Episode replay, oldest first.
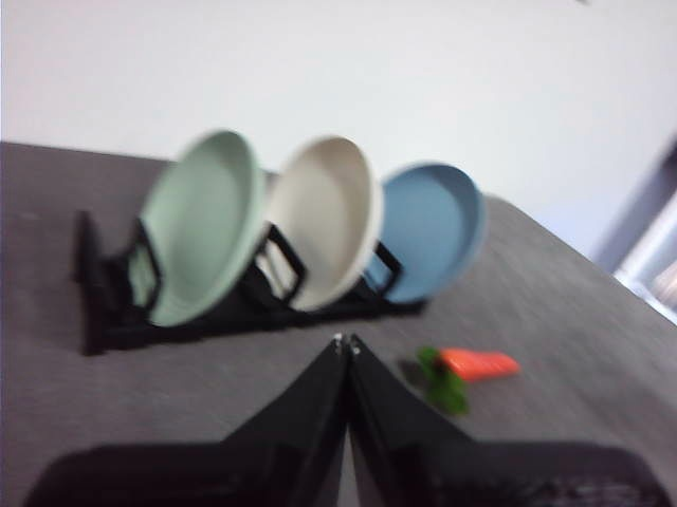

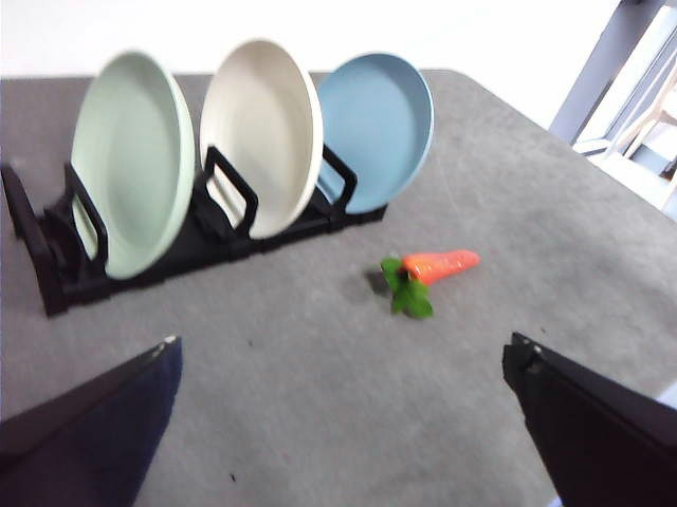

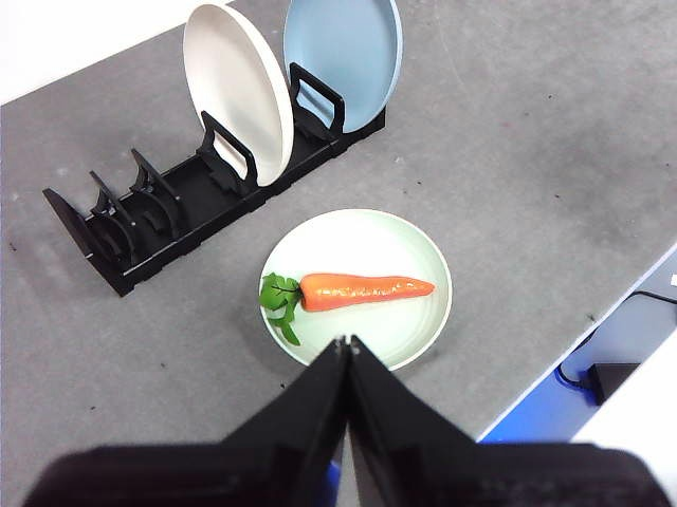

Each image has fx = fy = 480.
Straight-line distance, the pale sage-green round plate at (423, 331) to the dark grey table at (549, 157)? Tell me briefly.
30.5 centimetres
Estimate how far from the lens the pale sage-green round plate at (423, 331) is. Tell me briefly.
48.5 centimetres or so.
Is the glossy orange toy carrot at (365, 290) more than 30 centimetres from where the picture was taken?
yes
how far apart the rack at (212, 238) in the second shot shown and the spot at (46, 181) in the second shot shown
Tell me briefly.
Straight line: 20.5 centimetres.
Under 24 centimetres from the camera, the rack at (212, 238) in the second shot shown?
no
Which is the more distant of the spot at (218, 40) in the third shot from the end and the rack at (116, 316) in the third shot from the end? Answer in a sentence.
The more distant is the spot at (218, 40) in the third shot from the end.
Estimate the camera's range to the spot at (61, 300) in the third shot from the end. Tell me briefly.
Close to 46.8 centimetres.
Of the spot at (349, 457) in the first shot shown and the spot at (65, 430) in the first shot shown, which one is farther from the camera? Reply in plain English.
The spot at (349, 457) in the first shot shown, by depth.
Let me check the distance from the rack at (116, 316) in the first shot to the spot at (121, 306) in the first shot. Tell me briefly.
Somewhere around 1.2 centimetres.
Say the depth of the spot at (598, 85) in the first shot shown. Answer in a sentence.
The depth is 117.2 centimetres.
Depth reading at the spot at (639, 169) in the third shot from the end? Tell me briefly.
Around 153.2 centimetres.
